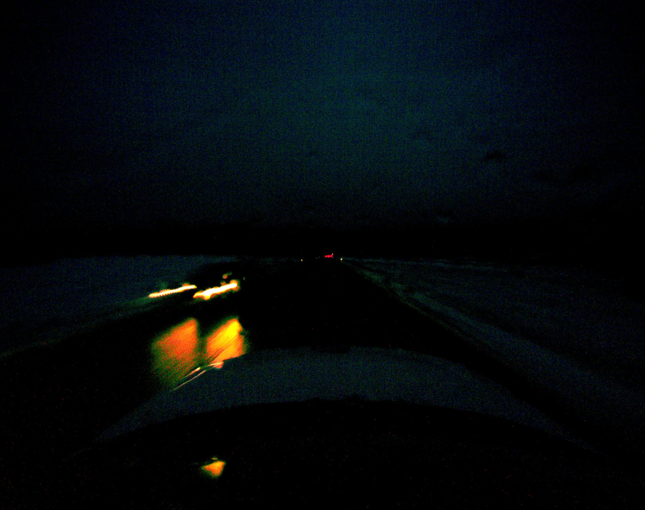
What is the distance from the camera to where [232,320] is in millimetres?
6055

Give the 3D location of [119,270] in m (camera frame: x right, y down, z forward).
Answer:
(-18.94, 1.49, 21.98)

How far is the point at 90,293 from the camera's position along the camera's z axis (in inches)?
403

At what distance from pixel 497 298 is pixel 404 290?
17.2 feet

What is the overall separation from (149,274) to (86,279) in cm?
392

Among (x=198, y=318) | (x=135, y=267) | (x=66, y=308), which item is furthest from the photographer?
(x=135, y=267)

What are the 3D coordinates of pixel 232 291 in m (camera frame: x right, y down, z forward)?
(-3.20, 1.28, 8.13)

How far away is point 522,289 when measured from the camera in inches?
706

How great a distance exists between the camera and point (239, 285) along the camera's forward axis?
8.50 metres

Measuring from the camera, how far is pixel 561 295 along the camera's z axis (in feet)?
51.4

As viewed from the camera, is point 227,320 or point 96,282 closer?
point 227,320

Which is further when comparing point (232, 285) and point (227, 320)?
point (232, 285)

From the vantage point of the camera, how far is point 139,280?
1436 centimetres

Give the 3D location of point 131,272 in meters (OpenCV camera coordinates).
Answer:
(-15.91, 1.53, 19.62)

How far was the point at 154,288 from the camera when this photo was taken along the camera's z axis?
1263cm

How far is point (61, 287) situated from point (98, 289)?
1.61 m

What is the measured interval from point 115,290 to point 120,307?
123 inches

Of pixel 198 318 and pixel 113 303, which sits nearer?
pixel 198 318

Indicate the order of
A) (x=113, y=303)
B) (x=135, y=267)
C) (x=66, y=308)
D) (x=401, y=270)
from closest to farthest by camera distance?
(x=66, y=308) < (x=113, y=303) < (x=135, y=267) < (x=401, y=270)

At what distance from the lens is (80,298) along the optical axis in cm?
943

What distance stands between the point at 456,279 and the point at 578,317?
48.8ft

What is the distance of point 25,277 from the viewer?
14876mm

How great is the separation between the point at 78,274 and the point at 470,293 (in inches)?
1038
